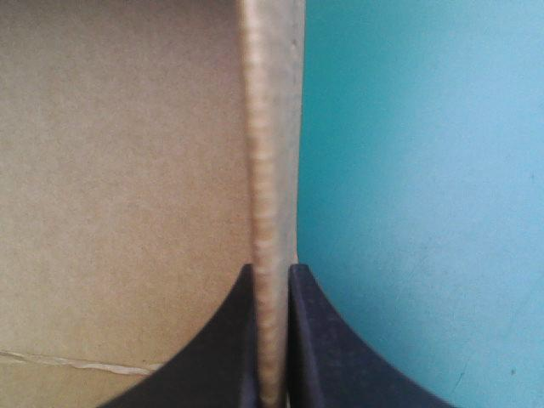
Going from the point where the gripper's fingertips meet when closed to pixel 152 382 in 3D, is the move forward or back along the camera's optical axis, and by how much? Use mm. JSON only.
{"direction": "back", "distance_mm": 57}

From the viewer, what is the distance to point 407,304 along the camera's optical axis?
0.385 metres

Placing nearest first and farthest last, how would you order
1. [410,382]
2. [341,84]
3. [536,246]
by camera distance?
[410,382], [536,246], [341,84]

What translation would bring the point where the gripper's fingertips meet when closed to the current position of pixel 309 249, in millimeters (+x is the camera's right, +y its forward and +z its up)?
(39, 313, -36)

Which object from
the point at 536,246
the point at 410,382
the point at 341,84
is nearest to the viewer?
the point at 410,382

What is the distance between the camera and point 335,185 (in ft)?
1.488

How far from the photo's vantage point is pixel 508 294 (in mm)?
360

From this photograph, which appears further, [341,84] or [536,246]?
[341,84]

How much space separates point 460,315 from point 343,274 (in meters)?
0.107

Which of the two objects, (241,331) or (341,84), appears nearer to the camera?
(241,331)

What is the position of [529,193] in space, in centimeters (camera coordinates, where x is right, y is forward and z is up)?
(23.4, 38.5, -0.8)

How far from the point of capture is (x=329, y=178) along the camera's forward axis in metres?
0.459

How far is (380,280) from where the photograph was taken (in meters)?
0.400

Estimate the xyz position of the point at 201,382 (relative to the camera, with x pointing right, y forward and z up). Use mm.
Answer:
(-11, 65, -30)

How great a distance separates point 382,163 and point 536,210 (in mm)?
144

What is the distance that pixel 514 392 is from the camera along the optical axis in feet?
1.088

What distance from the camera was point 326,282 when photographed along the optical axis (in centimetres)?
41.6

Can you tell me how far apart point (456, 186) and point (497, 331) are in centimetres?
13.3

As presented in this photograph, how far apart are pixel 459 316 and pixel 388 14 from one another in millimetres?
355

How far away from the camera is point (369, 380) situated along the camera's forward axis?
6.7cm

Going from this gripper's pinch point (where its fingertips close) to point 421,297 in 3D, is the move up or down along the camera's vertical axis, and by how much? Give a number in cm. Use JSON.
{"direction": "down", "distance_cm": 7.1}

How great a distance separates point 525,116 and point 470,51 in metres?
0.097

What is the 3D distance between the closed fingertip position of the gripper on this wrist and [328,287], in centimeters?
30.4

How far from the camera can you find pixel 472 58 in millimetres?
455

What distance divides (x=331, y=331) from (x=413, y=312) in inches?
12.97

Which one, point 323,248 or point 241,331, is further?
point 323,248

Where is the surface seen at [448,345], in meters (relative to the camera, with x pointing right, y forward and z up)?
(0.151, 0.361, -0.137)
